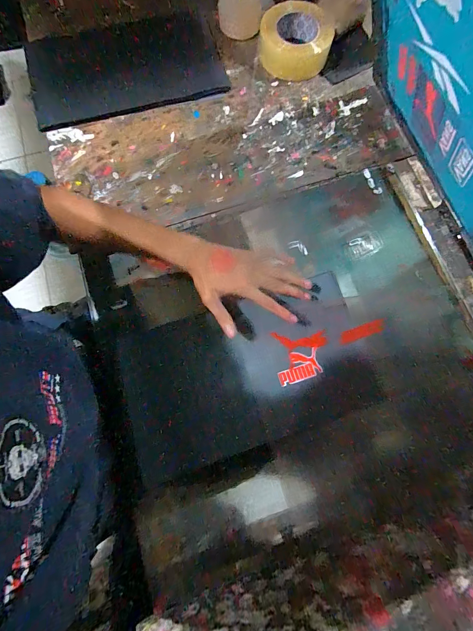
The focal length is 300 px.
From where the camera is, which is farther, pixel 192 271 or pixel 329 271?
pixel 329 271

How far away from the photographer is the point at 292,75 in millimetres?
523

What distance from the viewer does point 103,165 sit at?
0.501 m

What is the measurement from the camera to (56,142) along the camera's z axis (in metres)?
0.506

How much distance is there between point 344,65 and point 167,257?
520 millimetres

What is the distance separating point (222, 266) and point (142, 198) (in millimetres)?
202

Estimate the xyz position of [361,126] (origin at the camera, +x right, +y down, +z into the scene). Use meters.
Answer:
(0.233, -0.351, 0.513)

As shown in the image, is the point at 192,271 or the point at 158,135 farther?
the point at 158,135

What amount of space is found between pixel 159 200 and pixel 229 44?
371 millimetres

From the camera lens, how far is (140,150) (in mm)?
503

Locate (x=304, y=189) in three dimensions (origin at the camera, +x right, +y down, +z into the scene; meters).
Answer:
(0.119, -0.223, 0.502)

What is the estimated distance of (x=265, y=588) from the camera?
0.429 metres

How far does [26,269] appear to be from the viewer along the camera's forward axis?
1.184 ft

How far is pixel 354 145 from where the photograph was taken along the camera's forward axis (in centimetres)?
51.0

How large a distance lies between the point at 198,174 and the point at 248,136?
118 millimetres

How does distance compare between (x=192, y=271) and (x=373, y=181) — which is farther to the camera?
(x=373, y=181)

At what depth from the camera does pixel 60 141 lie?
505mm

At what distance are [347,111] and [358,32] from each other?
6.91 inches

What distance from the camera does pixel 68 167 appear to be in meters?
0.503

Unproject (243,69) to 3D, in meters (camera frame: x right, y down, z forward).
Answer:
(0.014, -0.478, 0.526)

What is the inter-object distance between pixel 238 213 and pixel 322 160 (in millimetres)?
184
